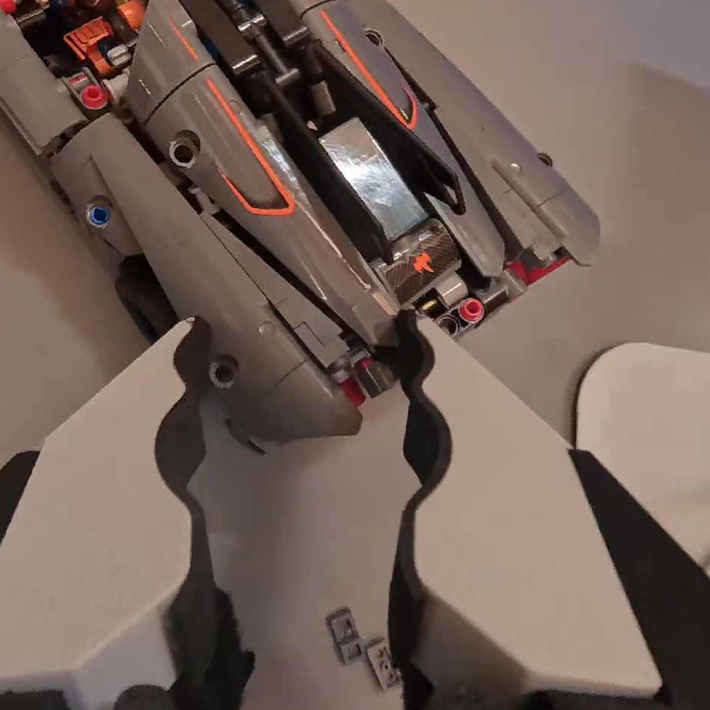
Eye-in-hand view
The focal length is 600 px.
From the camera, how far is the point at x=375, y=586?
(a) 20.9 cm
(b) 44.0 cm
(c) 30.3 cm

(a)

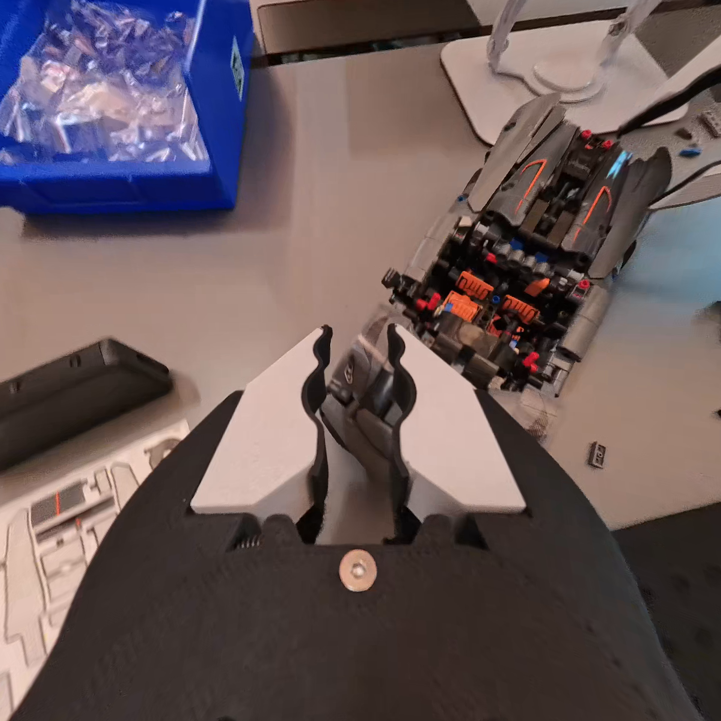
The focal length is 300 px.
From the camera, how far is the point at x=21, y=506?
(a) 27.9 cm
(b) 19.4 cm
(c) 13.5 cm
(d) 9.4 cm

(b)

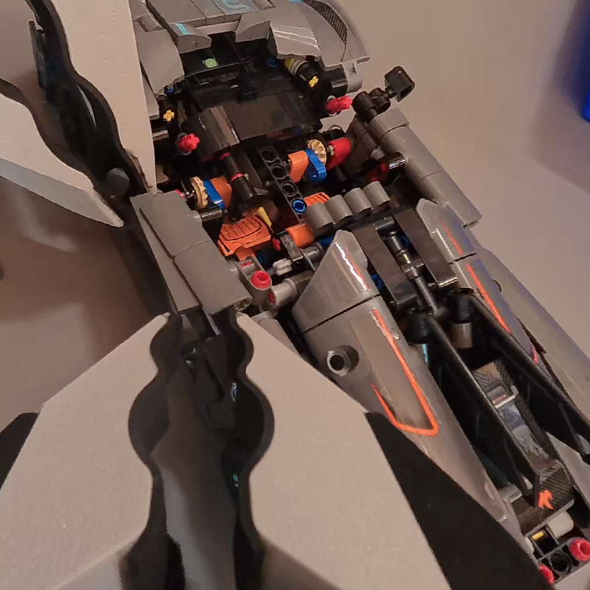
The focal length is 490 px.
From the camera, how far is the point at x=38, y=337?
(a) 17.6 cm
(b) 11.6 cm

(a)

